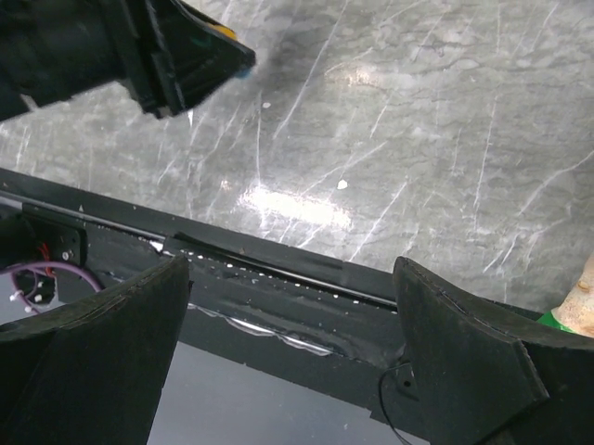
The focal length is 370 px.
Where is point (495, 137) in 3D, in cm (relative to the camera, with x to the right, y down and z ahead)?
(15.5, -6.7, 29.4)

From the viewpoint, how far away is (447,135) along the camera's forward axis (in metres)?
0.305

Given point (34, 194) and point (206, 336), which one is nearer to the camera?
point (206, 336)

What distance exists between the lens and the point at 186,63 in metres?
0.248

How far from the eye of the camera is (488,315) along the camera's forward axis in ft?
0.278

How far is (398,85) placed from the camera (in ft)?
1.019

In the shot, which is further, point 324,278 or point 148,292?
point 324,278

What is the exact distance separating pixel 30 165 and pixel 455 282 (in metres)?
0.542

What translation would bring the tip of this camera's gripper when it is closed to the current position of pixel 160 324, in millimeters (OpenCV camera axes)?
(-42, 16, -30)

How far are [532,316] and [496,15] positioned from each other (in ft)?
0.812

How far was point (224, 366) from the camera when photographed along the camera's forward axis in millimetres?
430

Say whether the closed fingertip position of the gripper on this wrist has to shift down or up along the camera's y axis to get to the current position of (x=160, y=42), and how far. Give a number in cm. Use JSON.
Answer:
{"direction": "up", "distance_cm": 12.5}

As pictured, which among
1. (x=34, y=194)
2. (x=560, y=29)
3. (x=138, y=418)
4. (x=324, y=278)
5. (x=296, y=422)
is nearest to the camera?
(x=138, y=418)

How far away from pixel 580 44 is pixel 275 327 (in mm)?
364

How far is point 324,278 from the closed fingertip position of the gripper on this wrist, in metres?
0.226

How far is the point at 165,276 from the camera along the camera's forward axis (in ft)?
0.406

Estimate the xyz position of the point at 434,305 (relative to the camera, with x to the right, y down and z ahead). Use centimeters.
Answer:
(3.6, 2.4, 10.1)

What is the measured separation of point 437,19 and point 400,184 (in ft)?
0.448

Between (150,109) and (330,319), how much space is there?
254mm

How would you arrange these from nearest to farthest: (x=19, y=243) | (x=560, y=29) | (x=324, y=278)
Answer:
(x=560, y=29)
(x=324, y=278)
(x=19, y=243)

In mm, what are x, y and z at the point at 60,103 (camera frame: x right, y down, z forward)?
(-299, -144, 443)

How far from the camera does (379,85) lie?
316 mm

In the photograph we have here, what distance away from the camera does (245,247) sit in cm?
39.7

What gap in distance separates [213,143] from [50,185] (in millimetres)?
264

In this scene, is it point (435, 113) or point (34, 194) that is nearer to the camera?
point (435, 113)

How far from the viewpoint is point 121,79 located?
0.233 metres

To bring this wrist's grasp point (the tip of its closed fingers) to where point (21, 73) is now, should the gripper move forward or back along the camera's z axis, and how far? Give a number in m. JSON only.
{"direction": "forward", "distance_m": 0.044}
